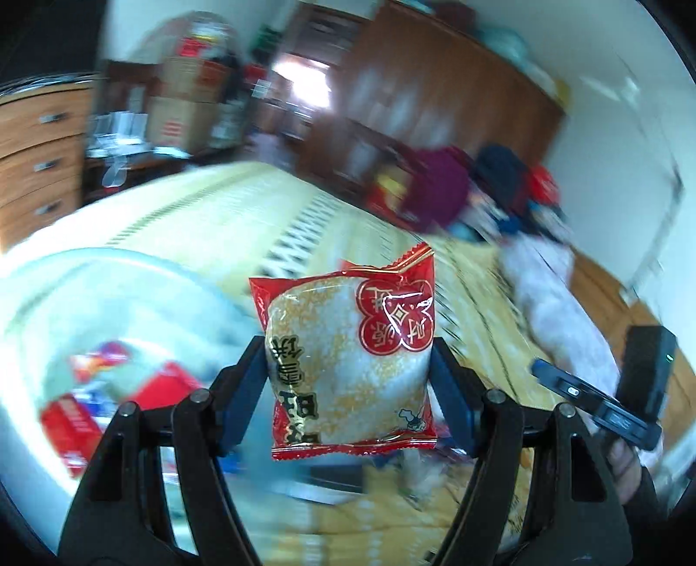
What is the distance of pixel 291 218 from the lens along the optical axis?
2.756 feet

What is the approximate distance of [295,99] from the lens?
6.225 ft

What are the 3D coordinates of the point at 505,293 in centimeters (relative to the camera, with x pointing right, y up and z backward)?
(80.2, -8.4, -114.9)

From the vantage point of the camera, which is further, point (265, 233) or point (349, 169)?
point (349, 169)

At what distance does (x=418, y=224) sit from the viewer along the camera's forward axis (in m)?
1.684

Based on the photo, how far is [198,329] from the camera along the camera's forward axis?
34.6 centimetres

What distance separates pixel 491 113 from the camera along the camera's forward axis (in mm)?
1620

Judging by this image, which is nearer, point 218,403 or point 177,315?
point 218,403

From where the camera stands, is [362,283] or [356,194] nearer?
[362,283]

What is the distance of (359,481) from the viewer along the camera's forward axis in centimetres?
21.6

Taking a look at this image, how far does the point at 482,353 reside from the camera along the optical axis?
70.7 centimetres

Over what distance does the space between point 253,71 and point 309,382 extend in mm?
2539

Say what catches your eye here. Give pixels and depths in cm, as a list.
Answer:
- red-and-gold crinkly snack packet [344,392]: 9.8 cm

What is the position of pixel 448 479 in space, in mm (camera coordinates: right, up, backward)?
(172, -329, -316)

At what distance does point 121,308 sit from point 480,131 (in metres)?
2.358

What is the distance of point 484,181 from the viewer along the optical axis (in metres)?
1.579

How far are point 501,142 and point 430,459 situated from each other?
2.287 meters

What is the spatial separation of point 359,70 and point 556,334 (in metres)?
2.119
